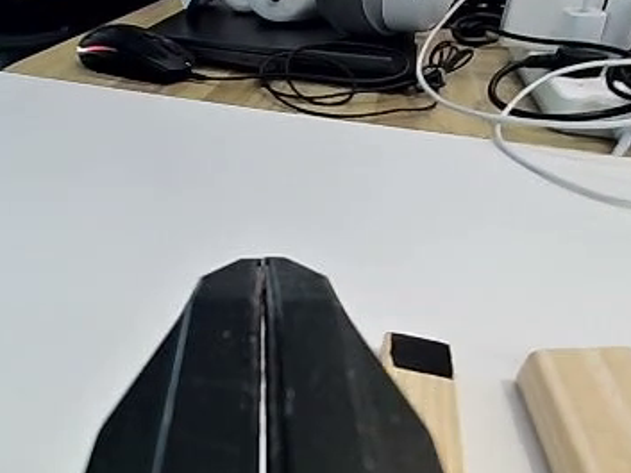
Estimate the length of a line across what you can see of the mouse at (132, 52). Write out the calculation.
Physical span ~ 11.2 cm
Opposite edges: (81, 42), (193, 65)
Span in the image = sqrt((193 - 81)**2 + (65 - 42)**2) = 114 px
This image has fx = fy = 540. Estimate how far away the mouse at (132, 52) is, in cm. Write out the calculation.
Distance = focal length * physical span / span in the image = 540 * 11.2 / 114 = 53.1 cm
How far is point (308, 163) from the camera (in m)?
0.365
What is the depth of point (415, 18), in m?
0.504
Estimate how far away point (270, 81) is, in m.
0.507
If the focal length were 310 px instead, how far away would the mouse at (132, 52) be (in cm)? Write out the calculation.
Distance = focal length * physical span / span in the image = 310 * 11.2 / 114 = 30.5 cm
